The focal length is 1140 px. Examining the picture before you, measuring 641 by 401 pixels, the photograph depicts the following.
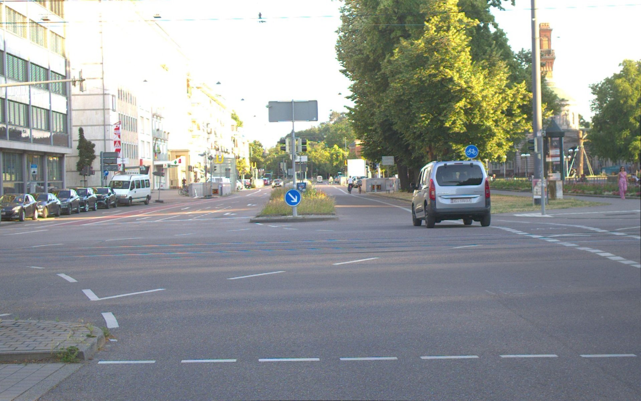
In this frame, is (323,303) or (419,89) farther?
(419,89)

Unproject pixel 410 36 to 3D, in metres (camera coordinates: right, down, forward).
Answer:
(5.57, -9.59, 69.05)

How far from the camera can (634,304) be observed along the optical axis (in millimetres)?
13985

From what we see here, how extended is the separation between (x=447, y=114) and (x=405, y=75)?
447 centimetres

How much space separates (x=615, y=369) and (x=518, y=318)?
3.41 m

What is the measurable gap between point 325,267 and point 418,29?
5082cm

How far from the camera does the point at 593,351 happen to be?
34.4 ft

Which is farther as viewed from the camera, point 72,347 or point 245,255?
point 245,255

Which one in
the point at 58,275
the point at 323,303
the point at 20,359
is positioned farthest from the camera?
the point at 58,275

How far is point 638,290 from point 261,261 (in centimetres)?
743

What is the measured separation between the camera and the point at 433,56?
60.0m

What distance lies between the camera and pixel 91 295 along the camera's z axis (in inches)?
619

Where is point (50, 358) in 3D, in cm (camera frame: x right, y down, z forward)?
(-231, 139, 985)

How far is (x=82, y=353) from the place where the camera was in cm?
990

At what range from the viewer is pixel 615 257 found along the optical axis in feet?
66.1

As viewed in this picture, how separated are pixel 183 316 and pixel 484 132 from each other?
46.5 m

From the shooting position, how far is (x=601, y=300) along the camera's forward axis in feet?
47.4

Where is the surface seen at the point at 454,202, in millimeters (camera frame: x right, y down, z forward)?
(3676, 147, 30828)

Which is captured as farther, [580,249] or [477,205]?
[477,205]

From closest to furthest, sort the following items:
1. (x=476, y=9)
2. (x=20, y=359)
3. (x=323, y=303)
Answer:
(x=20, y=359)
(x=323, y=303)
(x=476, y=9)

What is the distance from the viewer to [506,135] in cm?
5742

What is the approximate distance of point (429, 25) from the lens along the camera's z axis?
67862mm

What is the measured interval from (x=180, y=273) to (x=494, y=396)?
10.7 meters
